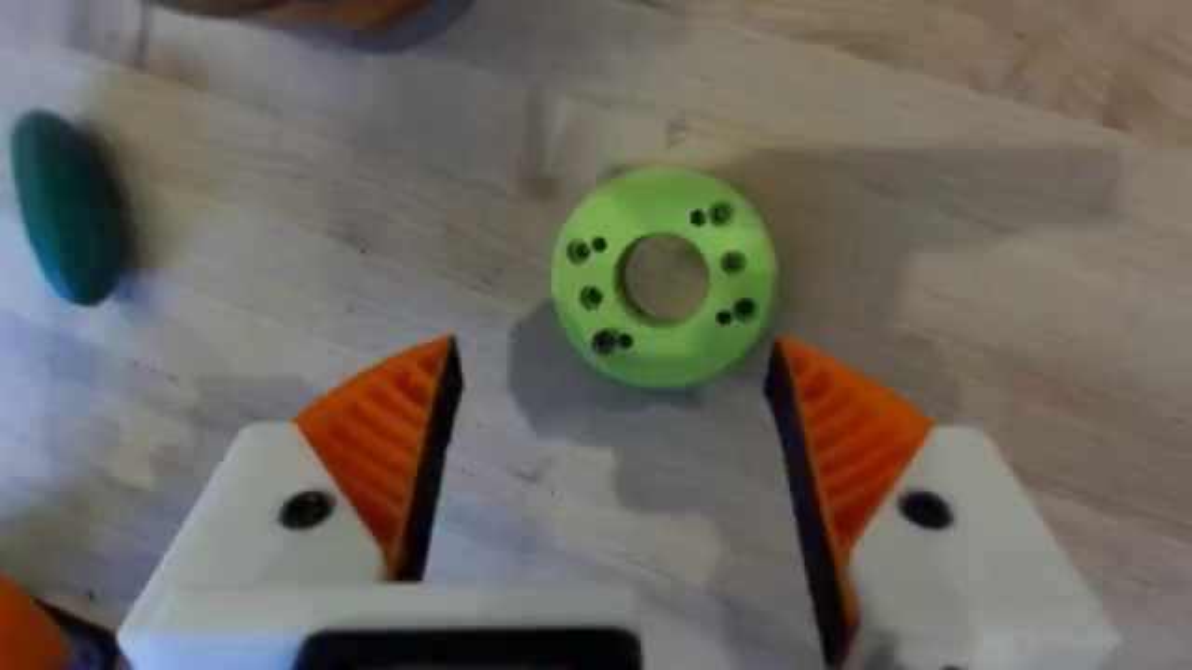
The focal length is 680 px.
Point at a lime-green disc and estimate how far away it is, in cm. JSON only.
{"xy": [660, 201], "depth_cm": 26.4}
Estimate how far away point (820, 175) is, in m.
0.27
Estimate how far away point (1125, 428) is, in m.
0.27
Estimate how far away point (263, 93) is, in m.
0.31
